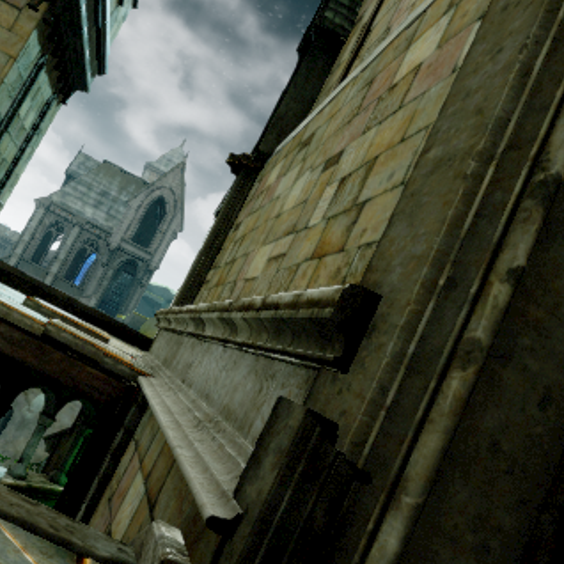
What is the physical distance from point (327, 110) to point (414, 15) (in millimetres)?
1587

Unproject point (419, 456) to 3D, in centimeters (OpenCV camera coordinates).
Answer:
(37, 49, 170)

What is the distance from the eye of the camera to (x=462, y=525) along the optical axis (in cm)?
174

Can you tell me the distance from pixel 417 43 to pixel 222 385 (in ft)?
10.2

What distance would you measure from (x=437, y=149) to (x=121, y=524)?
283cm

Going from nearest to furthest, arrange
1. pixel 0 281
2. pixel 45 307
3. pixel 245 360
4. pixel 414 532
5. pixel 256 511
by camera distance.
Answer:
pixel 414 532, pixel 256 511, pixel 245 360, pixel 45 307, pixel 0 281

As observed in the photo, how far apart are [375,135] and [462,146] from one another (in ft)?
8.07

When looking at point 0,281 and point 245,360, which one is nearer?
point 245,360

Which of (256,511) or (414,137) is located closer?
(256,511)

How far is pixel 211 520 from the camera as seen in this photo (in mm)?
1856

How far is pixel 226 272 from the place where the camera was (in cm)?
782

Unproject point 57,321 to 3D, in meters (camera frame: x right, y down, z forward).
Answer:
(-2.56, 0.45, 6.12)

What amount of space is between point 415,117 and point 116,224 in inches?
1834

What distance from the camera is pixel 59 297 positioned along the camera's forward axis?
10651 mm

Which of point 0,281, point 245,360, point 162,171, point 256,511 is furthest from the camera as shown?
point 162,171

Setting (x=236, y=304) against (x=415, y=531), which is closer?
(x=415, y=531)

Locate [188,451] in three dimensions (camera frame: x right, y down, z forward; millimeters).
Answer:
(-470, 828, 2768)

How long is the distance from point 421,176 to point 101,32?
9292 millimetres

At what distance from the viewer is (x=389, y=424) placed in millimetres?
1817

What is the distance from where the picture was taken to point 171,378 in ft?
18.3

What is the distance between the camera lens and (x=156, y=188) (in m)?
47.6

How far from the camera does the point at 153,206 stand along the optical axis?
55.4 meters

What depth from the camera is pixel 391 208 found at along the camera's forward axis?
11.3ft
